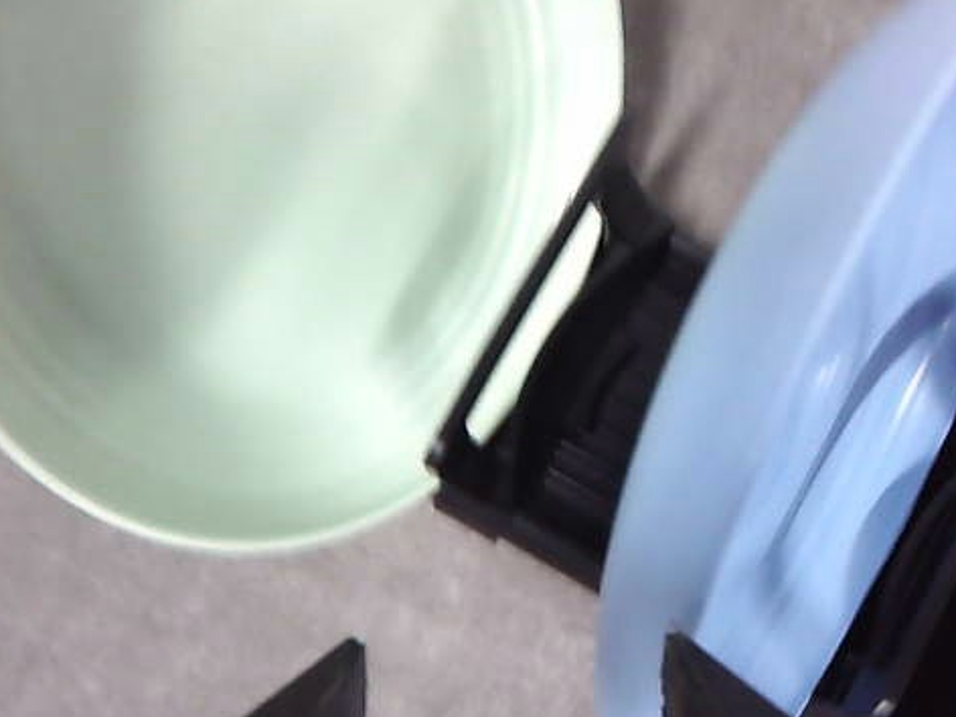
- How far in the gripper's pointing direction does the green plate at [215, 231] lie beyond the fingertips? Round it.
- 5 in
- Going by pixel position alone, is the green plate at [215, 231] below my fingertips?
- No
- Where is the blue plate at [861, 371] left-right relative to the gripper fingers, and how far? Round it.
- Right 4 in
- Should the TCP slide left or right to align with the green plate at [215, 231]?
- Left
